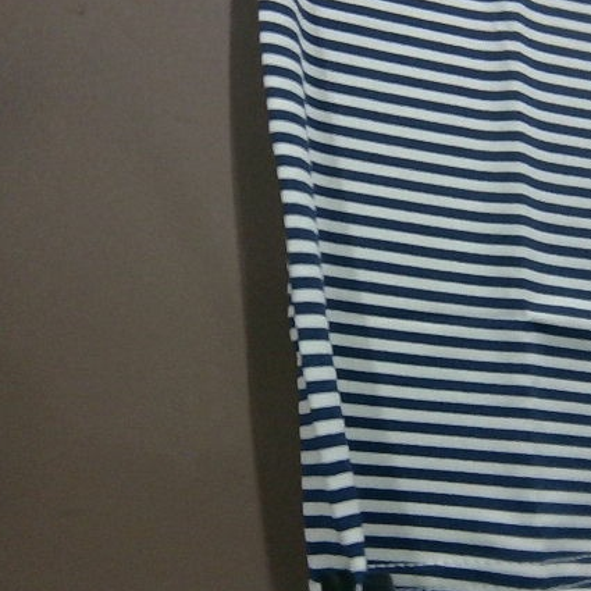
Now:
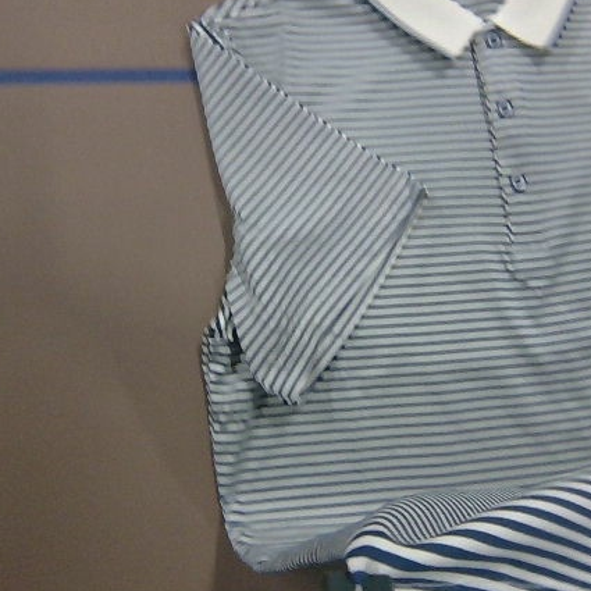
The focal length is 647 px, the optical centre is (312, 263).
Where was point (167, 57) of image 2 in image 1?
out of view
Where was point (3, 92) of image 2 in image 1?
out of view
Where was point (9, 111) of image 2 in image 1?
out of view
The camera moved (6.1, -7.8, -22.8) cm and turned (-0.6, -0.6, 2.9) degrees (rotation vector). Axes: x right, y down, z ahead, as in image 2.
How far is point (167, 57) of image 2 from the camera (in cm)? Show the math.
Same point in image 1: out of view, so can't triangulate
Depth by eye ≈ 43.4 cm
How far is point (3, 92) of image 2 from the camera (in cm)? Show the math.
Same point in image 1: out of view, so can't triangulate
Depth by eye ≈ 41.6 cm
